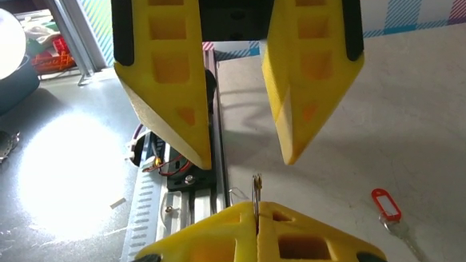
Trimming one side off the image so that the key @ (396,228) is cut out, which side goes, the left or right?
Right
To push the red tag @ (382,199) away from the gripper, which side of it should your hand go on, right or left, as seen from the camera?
Left
